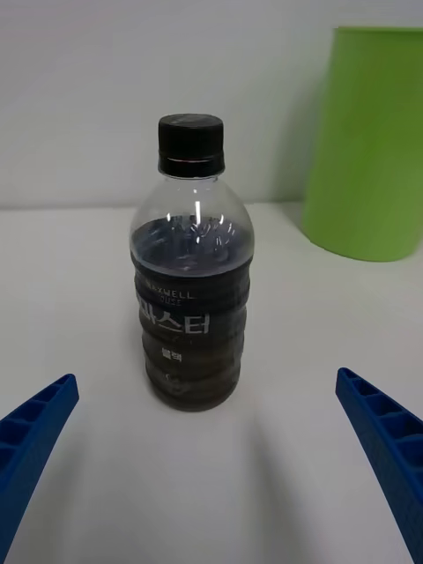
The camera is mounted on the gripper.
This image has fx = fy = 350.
width of the bottle (cm) = 6.2
the bottle range from camera (cm) = 16.7
